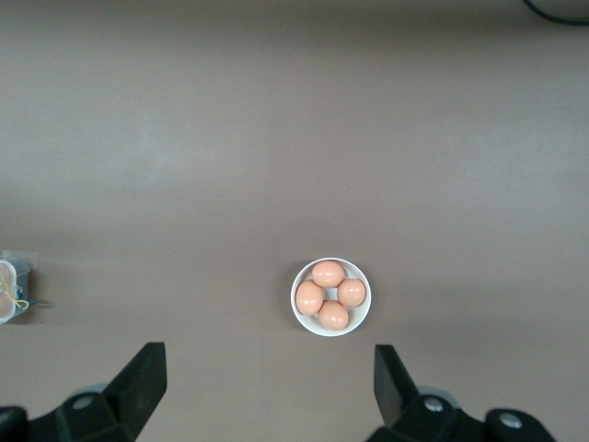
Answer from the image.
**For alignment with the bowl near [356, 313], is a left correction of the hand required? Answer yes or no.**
No

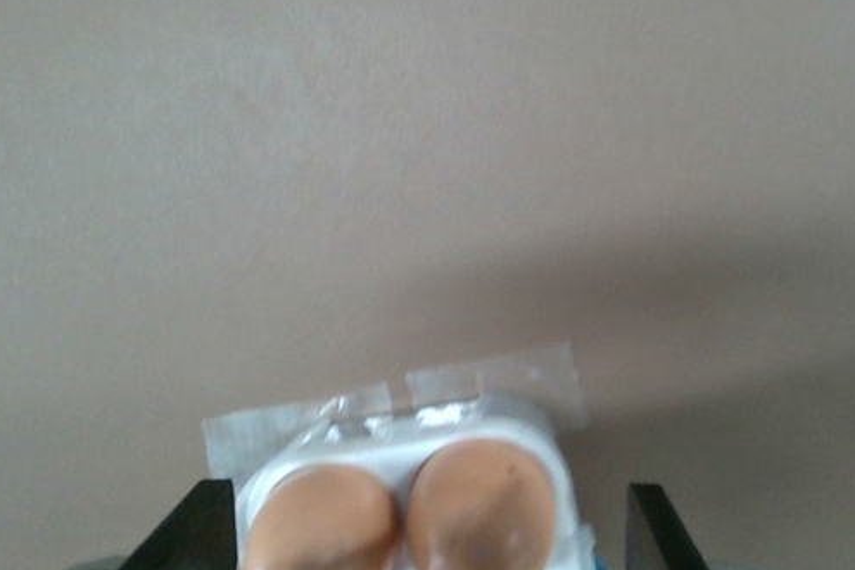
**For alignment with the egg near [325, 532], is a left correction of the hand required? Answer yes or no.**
Yes

